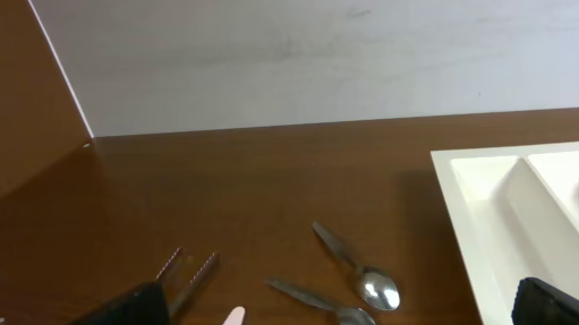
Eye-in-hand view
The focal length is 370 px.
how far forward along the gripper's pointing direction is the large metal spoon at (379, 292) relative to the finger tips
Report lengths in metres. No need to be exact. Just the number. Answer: 0.15
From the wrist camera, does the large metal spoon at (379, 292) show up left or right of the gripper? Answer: right
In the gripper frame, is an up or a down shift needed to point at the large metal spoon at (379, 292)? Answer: down
